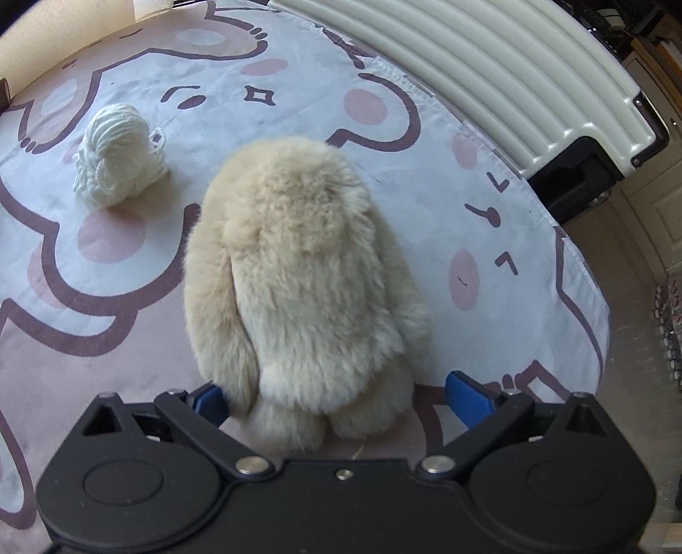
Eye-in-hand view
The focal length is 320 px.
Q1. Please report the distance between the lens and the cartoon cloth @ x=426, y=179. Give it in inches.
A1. 9.6

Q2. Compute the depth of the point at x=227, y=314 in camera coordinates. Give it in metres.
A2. 0.107

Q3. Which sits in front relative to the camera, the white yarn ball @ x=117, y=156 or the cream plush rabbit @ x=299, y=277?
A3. cream plush rabbit

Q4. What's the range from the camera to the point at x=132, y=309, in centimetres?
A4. 14.5

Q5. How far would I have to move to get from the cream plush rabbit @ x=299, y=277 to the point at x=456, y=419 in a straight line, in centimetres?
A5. 14.4

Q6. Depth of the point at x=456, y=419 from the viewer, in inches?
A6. 7.2

